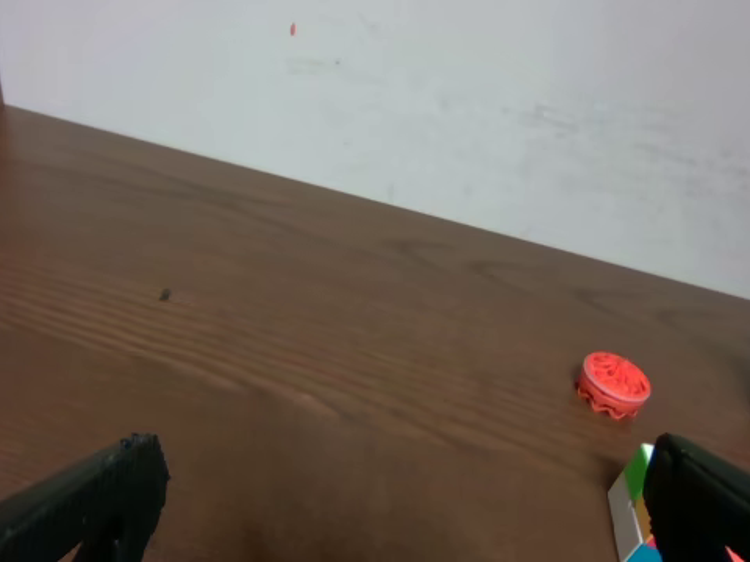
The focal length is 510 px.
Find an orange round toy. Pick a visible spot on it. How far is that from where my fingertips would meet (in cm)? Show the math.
Where the fingertips would meet: pixel (392, 462), depth: about 9.5 cm
Orange round toy: pixel (614, 384), depth: about 37.7 cm
Ahead = object depth - fingertip depth = 37.7 - 9.5 = 28.2 cm
Right of the fingertips: about 16.2 cm
Down from the fingertips: about 4.3 cm
Total distance = sqrt(ahead^2 + right^2 + down^2) = sqrt(28.2^2 + 16.2^2 + 4.3^2) = 32.8 cm
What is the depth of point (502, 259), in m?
0.559
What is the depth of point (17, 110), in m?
0.615
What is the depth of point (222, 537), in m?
0.244
